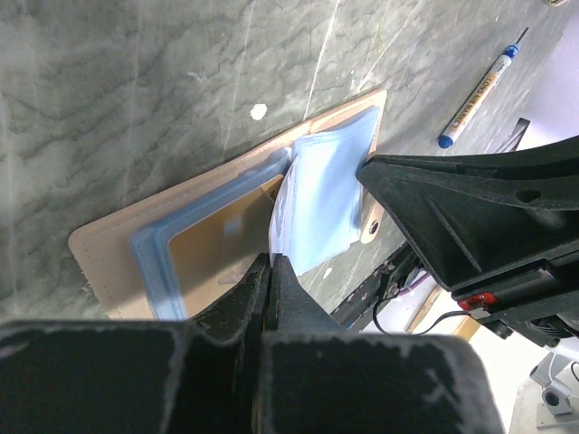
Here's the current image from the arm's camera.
Calculate the distance from the spot at pixel (246, 104) to the spot at pixel (401, 220).
[A] 8 inches
[B] 4 inches
[C] 6 inches
[B]
need distance the spot at pixel (90, 145) to the spot at pixel (278, 54)
[A] 4 inches
[B] 3 inches
[B]
please estimate depth for the spot at pixel (479, 208)
[A] 34 inches
[B] 6 inches
[C] 20 inches
[D] 11 inches
[B]
Check whether the spot at pixel (278, 54) lies at a greater depth than the spot at pixel (90, 145).
[A] Yes
[B] No
[A]
